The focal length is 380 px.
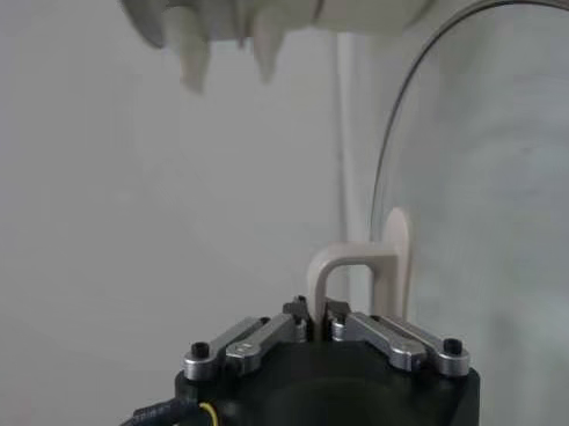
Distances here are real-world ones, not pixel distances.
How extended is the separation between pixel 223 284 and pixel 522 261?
1.634ft

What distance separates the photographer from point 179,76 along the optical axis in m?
0.580

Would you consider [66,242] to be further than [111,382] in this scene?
No

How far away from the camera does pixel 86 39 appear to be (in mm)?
560

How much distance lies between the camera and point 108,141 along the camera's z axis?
0.585 m

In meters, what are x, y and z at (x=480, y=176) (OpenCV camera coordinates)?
(0.125, -0.023, 0.239)

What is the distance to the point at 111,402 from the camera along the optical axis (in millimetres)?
654

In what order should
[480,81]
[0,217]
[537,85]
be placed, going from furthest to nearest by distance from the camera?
[0,217] → [480,81] → [537,85]

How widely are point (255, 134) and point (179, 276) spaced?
0.261 metres

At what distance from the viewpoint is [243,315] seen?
647mm

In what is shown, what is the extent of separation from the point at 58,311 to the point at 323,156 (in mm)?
498

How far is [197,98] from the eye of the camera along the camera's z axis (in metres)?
0.587

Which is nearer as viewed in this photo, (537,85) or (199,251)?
(537,85)

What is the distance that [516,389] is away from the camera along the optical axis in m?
0.217

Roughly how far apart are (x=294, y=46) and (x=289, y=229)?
0.943 feet

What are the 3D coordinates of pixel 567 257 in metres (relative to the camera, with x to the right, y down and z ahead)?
(0.134, 0.021, 0.175)

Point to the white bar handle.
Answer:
(356, 252)

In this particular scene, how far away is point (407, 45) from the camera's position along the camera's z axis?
1.102 ft
